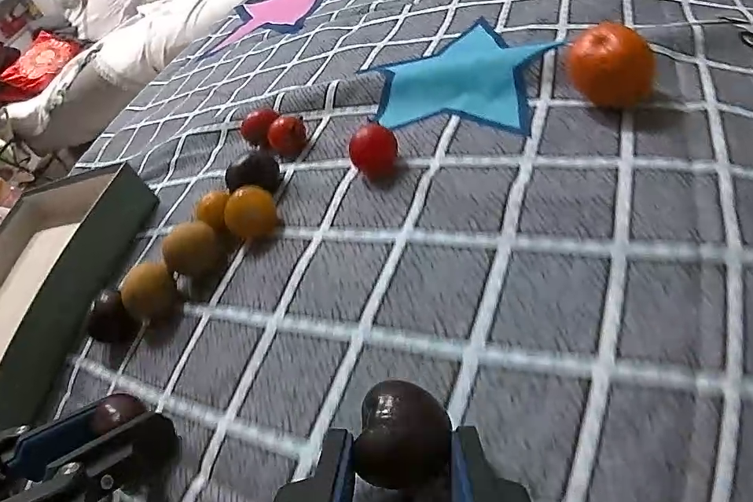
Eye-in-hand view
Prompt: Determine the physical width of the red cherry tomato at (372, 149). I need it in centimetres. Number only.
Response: 2.0

